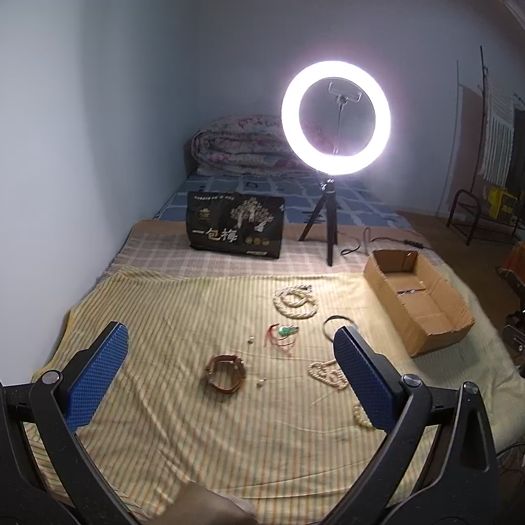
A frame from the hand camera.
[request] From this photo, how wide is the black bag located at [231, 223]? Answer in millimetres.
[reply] approx. 145 mm
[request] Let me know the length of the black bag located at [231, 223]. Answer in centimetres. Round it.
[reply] approx. 23 cm
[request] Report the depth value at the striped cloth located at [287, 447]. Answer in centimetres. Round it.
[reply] approx. 24 cm
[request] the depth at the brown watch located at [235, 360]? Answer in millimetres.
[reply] approx. 344 mm
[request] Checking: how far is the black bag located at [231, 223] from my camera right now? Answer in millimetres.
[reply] approx. 589 mm
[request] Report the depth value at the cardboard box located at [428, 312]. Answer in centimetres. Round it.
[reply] approx. 40 cm
